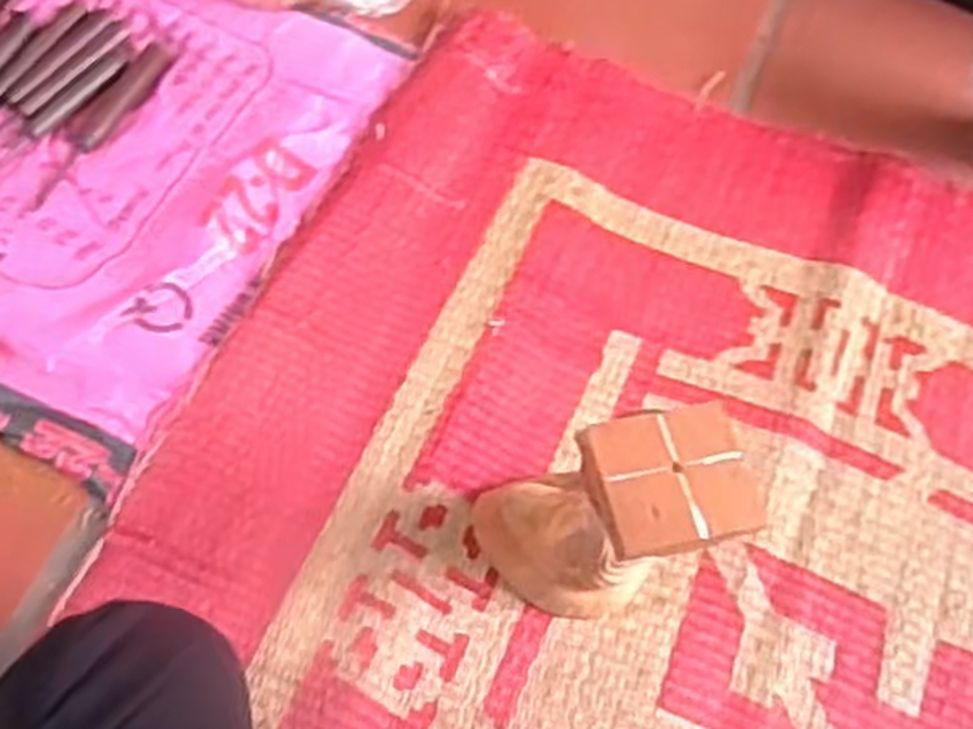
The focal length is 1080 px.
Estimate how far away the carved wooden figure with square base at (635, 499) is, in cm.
60.9
